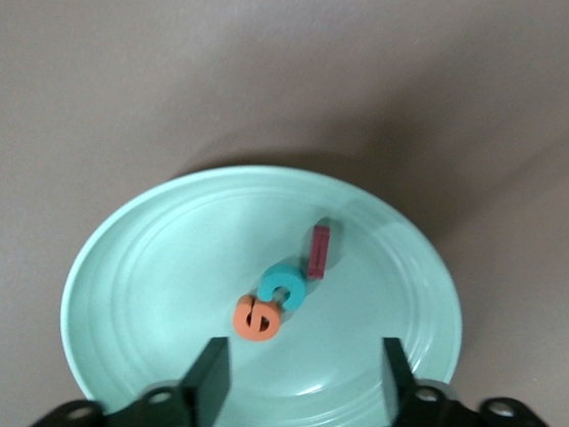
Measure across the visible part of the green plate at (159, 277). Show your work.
True span ≈ 18.7 cm
Edges: (62, 306), (459, 306)
Span in the image = 459 − 62 = 397 px
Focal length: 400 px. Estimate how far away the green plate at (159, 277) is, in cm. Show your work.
Depth = focal length × true span ÷ span in the image = 400 × 18.7 ÷ 397 = 18.8 cm
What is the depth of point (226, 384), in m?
0.15
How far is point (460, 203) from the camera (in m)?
0.20
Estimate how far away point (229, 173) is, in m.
0.16
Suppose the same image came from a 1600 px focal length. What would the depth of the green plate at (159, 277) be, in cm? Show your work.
Depth = focal length × true span ÷ span in the image = 1600 × 18.7 ÷ 397 = 75.4 cm
